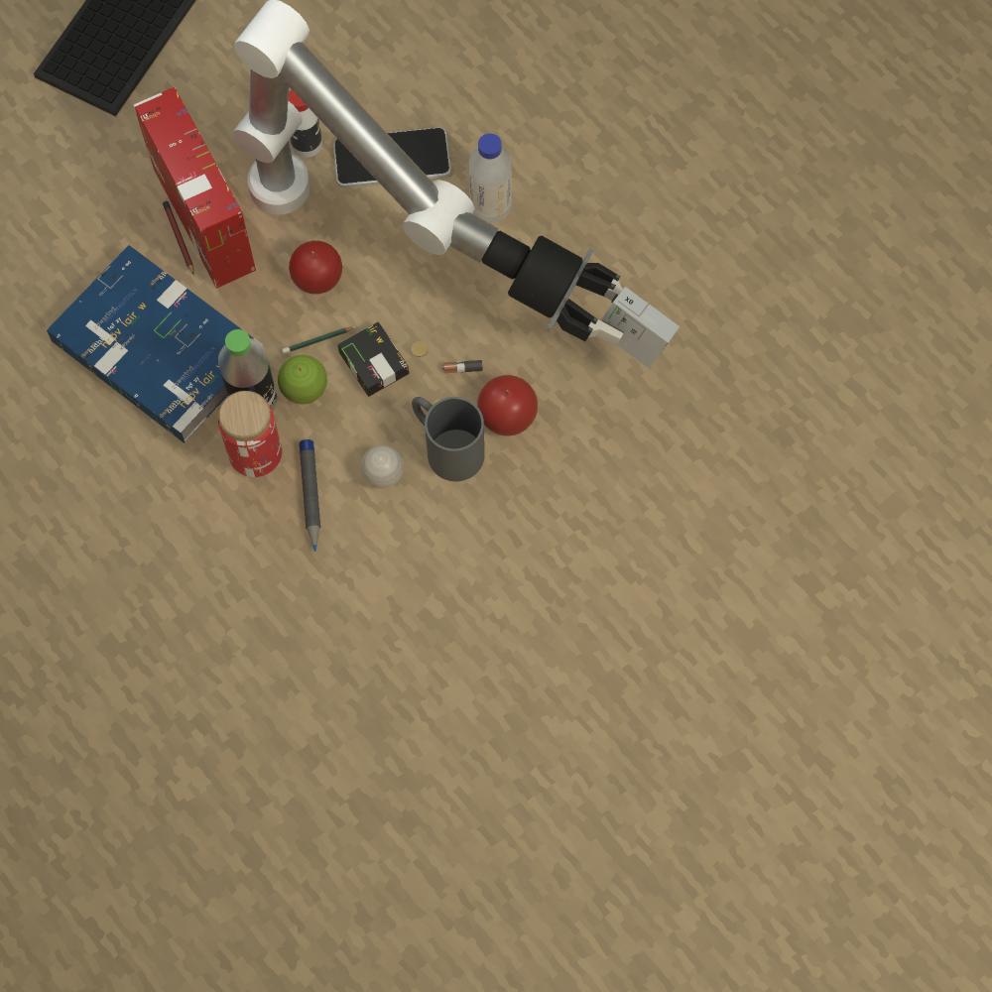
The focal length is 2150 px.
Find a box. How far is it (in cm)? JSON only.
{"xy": [373, 359], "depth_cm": 275.8}
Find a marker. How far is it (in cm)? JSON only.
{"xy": [310, 490], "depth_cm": 270.1}
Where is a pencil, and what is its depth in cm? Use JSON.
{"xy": [178, 236], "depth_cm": 284.4}
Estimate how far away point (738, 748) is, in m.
2.596
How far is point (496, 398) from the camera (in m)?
2.690
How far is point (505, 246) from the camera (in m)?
2.584
